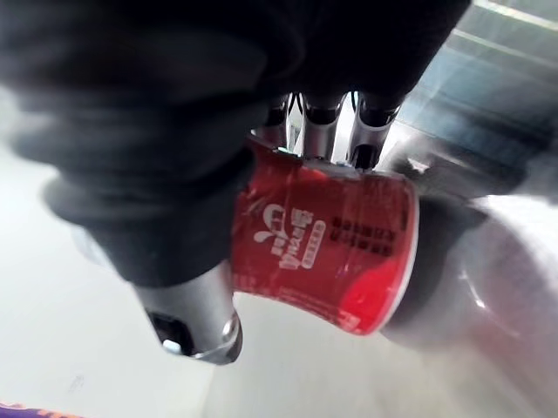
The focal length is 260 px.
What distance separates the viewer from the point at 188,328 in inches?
2.95

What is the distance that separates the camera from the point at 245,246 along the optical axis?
0.09 m

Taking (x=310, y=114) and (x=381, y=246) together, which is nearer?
(x=381, y=246)

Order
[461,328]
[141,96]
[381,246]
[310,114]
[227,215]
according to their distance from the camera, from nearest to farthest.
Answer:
[141,96], [227,215], [381,246], [310,114], [461,328]

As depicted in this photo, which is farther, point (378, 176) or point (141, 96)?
point (378, 176)

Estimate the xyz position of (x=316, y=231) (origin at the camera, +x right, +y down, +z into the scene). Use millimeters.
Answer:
(15, 4, 90)

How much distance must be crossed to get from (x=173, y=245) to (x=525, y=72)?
0.890ft

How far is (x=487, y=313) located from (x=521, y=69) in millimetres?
179

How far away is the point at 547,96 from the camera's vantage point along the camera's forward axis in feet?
0.62

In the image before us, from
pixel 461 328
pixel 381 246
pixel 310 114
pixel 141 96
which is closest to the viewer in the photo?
pixel 141 96

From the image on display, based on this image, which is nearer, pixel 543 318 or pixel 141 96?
pixel 141 96

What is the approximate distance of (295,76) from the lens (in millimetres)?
73

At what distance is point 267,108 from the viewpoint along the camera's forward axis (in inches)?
2.52

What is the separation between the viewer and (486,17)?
19.1cm

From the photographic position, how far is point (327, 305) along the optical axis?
3.62 inches

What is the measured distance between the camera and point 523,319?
0.16m

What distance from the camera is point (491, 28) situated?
0.623 feet

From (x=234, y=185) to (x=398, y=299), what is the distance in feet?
0.22

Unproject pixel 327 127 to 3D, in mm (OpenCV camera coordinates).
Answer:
(29, -48, 138)

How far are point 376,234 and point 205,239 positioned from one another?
0.06m

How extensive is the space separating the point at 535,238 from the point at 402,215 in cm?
13.5

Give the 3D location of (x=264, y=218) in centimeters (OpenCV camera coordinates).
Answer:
(-0.3, 0.0, 9.1)
